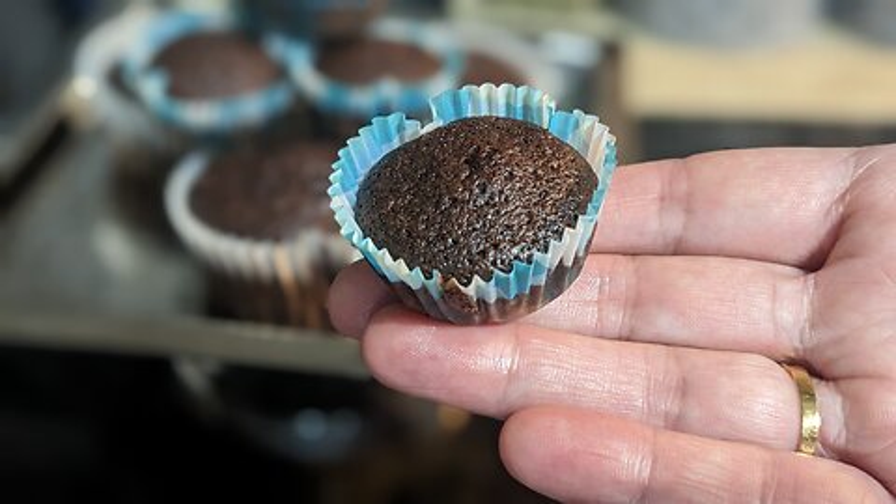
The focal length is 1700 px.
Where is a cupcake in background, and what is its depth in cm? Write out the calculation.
Location: (262, 228)
Opposite edges: (217, 154), (320, 327)
Span in the image = √((320 − 217)² + (327 − 154)²) = 201 px
Real span ≈ 4.9 cm
Distance = focal length × real span / span in the image = 1700 × 4.9 / 201 = 41.4 cm
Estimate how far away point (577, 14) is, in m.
0.521
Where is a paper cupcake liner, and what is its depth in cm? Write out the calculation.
Location: (501, 282)
Opposite edges: (340, 226), (609, 182)
Span in the image = √((609 − 340)² + (226 − 182)²) = 273 px
Real span ≈ 5.0 cm
Distance = focal length × real span / span in the image = 1700 × 5.0 / 273 = 31.1 cm
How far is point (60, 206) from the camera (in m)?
0.475
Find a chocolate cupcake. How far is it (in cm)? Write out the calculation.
Location: (476, 200)
Opposite edges: (342, 223), (611, 174)
Span in the image = √((611 − 342)² + (223 − 174)²) = 273 px
Real span ≈ 4.9 cm
Distance = focal length × real span / span in the image = 1700 × 4.9 / 273 = 30.5 cm
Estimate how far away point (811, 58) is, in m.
0.504
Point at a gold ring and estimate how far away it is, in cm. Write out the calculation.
Location: (805, 409)
Opposite edges: (799, 366), (812, 454)
Span in the image = √((812 − 799)² + (454 − 366)²) = 89 px
Real span ≈ 1.6 cm
Distance = focal length × real span / span in the image = 1700 × 1.6 / 89 = 30.6 cm
